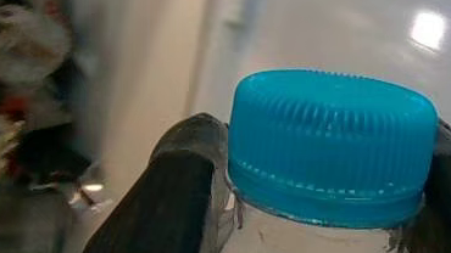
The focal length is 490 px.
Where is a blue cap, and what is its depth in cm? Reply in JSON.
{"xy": [330, 140], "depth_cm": 6.4}
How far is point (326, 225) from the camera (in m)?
0.067
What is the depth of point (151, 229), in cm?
6.1
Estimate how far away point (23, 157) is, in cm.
45.6
